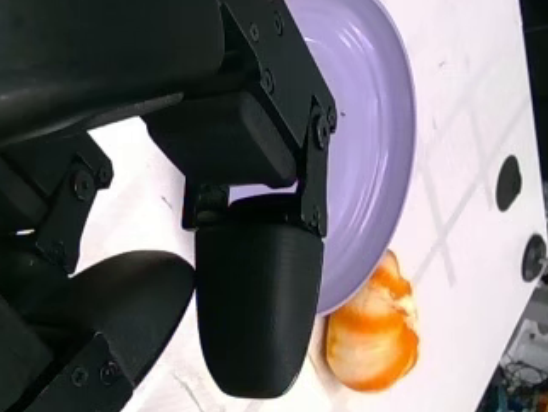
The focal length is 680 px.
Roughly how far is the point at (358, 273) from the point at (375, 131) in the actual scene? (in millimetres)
Around 97 millimeters
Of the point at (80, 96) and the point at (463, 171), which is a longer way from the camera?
The point at (463, 171)
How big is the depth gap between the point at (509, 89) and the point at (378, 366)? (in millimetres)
Around 204 millimeters
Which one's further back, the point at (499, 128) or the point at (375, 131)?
The point at (499, 128)
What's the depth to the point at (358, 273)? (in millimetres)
Around 461 millimeters
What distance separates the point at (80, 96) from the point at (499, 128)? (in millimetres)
Around 641 millimeters
